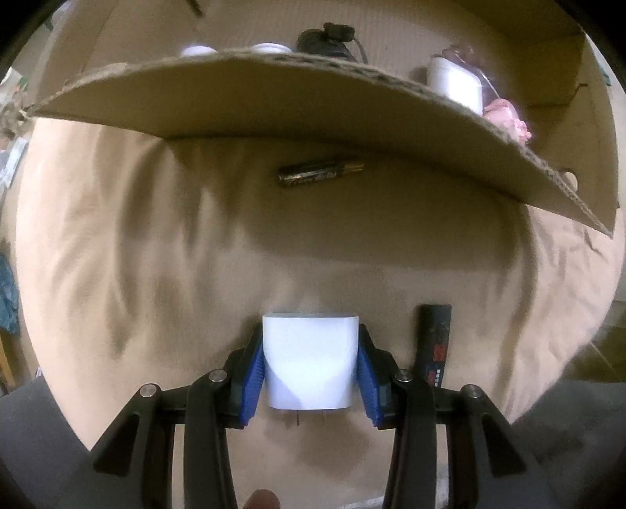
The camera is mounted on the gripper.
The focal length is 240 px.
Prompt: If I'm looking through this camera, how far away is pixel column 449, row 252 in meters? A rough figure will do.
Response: 0.12 m

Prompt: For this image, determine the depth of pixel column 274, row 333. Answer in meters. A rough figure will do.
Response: 0.09 m

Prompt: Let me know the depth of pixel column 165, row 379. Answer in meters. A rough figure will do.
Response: 0.10 m

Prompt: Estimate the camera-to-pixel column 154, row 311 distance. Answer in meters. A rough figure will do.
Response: 0.10 m

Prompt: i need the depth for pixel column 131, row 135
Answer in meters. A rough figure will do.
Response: 0.09 m

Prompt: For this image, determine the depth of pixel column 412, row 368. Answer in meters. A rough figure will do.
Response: 0.12 m

